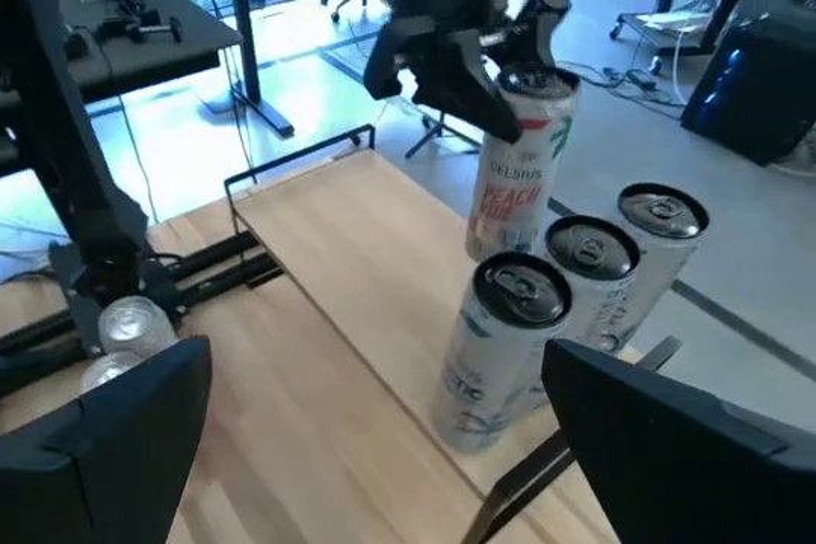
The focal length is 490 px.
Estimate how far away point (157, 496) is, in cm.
8.0
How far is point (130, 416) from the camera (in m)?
0.071
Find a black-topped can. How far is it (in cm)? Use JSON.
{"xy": [661, 213], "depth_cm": 30.8}
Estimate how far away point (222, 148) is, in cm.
243.0
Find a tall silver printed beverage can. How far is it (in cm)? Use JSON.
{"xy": [517, 302], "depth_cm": 26.1}
